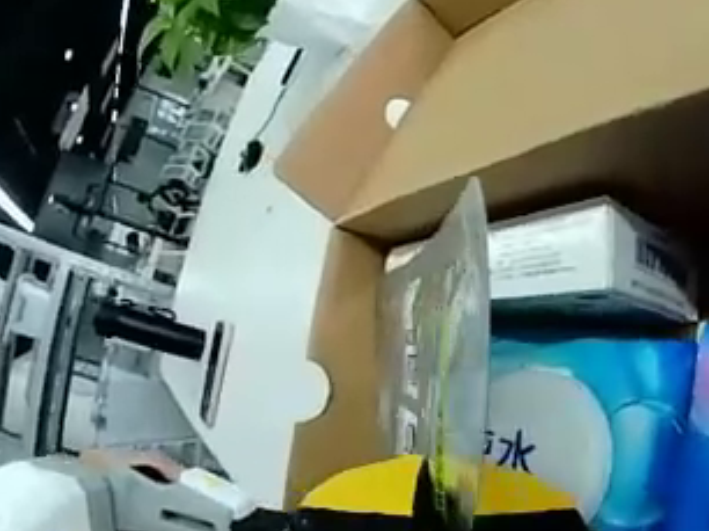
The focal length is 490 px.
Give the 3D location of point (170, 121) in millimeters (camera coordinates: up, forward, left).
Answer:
(1724, 5554, 2309)

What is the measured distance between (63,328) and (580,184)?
8.100 feet

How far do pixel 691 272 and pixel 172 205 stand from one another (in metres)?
5.560

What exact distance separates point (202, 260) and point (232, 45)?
0.677 metres

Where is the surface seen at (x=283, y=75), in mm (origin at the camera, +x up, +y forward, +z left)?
(422, 1033, 166)

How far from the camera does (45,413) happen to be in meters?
1.922

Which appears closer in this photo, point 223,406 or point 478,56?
point 478,56

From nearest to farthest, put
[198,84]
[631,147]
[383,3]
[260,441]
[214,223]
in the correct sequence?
[631,147]
[260,441]
[383,3]
[214,223]
[198,84]

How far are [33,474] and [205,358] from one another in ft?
2.378

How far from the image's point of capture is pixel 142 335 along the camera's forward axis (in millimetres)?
828

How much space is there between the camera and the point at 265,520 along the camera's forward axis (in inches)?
7.06

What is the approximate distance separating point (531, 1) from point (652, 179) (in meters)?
0.152

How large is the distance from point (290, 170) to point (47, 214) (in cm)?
267.8

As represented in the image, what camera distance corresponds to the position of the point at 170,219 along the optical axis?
513.5 cm

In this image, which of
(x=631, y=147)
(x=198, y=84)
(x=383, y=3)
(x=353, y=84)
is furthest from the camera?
(x=198, y=84)

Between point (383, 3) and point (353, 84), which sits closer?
point (353, 84)

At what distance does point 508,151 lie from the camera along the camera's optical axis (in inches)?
5.26

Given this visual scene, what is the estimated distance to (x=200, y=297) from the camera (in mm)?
1107

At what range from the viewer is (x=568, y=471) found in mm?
116

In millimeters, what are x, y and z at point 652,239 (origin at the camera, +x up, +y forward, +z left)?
(7, 130, -91)

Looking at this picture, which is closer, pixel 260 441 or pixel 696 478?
pixel 696 478

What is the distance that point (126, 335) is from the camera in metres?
0.817

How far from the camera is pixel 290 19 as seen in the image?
62.9cm
